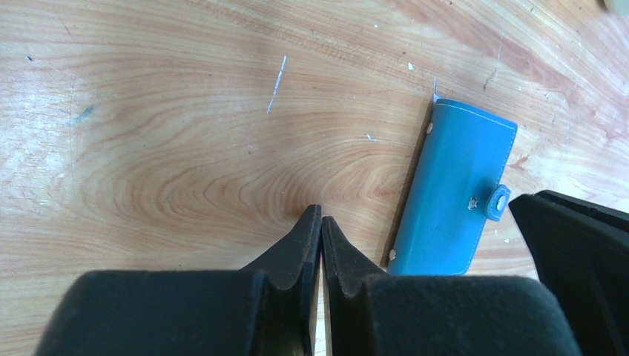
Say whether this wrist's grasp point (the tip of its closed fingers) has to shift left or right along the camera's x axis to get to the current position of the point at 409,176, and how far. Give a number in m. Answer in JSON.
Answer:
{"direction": "right", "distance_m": 0.051}

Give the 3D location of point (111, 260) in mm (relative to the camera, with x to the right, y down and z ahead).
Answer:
(-74, 28, 112)

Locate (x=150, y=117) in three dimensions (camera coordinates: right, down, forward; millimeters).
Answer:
(-56, -21, 105)

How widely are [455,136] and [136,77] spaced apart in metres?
0.144

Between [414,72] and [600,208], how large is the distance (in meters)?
0.101

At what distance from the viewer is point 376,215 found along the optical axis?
175 millimetres

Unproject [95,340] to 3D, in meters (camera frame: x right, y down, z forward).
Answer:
(-0.021, 0.015, 0.030)

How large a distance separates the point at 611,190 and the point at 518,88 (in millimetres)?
278

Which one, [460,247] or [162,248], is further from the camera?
[460,247]

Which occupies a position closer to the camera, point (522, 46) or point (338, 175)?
point (338, 175)

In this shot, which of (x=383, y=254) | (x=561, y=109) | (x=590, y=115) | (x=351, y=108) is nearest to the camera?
(x=351, y=108)

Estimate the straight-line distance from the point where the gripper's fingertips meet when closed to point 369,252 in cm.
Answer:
4.8

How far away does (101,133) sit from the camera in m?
0.099

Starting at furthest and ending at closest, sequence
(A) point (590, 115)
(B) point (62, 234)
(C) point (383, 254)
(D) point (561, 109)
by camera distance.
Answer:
(A) point (590, 115), (D) point (561, 109), (C) point (383, 254), (B) point (62, 234)

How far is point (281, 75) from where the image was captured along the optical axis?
123mm

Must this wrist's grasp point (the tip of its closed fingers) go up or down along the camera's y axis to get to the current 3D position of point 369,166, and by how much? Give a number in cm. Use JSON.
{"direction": "up", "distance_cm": 2.6}

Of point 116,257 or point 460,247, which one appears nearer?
point 116,257

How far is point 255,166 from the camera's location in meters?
0.130

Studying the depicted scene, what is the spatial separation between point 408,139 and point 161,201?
122 mm

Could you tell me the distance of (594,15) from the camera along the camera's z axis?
232 mm

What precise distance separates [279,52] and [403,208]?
111mm

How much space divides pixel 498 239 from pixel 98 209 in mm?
272

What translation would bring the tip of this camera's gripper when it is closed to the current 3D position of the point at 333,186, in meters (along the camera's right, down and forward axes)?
(0.007, -0.016, 0.004)

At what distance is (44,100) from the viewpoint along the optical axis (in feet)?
0.293

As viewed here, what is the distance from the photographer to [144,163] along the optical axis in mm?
108

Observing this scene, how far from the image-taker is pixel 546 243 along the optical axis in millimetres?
139

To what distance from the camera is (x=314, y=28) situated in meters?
0.124
